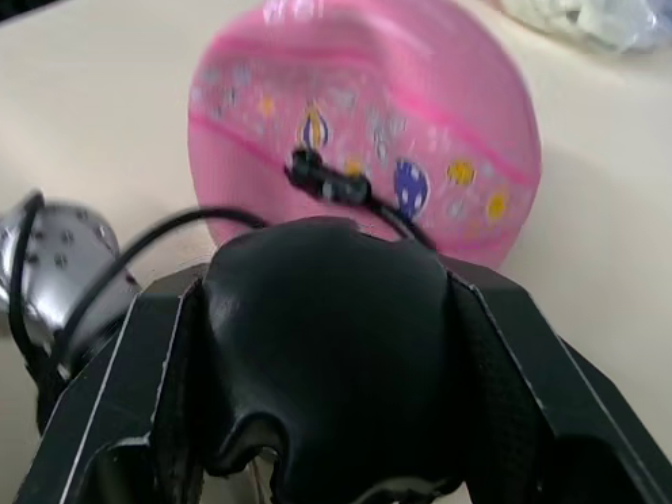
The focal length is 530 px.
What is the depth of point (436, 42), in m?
0.21
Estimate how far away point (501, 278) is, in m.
0.08
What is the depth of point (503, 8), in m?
0.52
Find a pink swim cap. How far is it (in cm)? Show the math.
Location: (369, 72)
Edge pixels: (196, 74), (538, 143)
Span in pixels = sqrt((538 - 196)^2 + (143 - 74)^2) = 349 px
Actual span: about 16.9 cm
Depth = focal length * actual span / span in pixels = 530 * 16.9 / 349 = 25.7 cm
